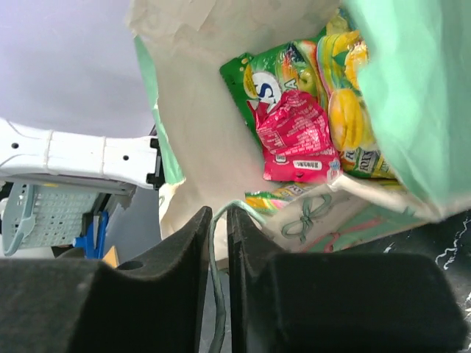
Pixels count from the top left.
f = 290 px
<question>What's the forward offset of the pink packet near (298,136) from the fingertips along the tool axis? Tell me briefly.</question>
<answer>The pink packet near (298,136): 10.5cm.</answer>
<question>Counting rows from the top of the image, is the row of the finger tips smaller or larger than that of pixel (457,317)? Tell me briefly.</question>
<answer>The row number is smaller for the finger tips.</answer>
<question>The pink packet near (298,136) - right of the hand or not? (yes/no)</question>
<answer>yes</answer>
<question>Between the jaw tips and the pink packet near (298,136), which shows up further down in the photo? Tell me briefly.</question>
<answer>The jaw tips are further down in the photo.</answer>
